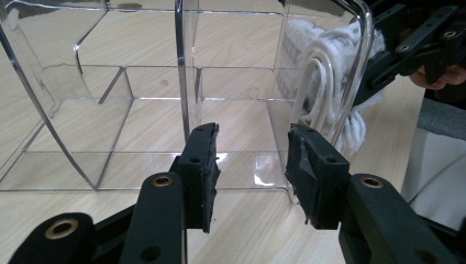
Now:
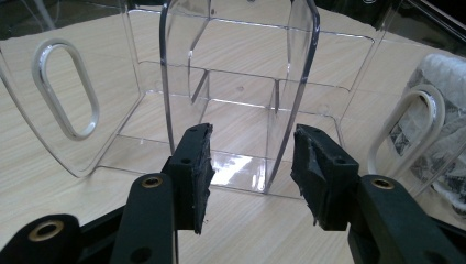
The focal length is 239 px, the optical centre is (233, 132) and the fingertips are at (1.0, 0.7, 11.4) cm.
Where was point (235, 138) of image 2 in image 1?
[161, 136]
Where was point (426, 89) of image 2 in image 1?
[319, 56]
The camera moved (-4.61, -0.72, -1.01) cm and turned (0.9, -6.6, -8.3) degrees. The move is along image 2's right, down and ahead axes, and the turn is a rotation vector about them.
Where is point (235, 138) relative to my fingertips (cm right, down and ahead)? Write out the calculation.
Match in image 1: (161, 136)
Lens distortion: small
Without the rotation = (161, 136) rotated by (-0.9, 6.6, 8.3) degrees = (190, 131)
Parallax in x = 190 - 235 = -45 px
Pixels from centre = 190 - 233 = -43 px
Depth = (focal length * move right - pixels from centre * move ahead) / parallax = (239 * (-4.61) - (-43) * (-1.01)) / (-45) = (-1101.79 - 43.43) / (-45) = -1145.22 / (-45) = 25.4 cm
Right of the camera = (x - centre x) * depth / focal length = (235 - 233) * 25.4 / 239 = 0.2 cm
Down from the camera = (y - centre y) * depth / focal length = (138 - 132) * 25.4 / 239 = 0.6 cm
From the fingertips = (right, down, depth) - fingertips = (0.2, 0.6, 25.4) - (1.0, 0.7, 11.4) = (-0.8, -0.1, 14.0) cm
Between the fingers? no
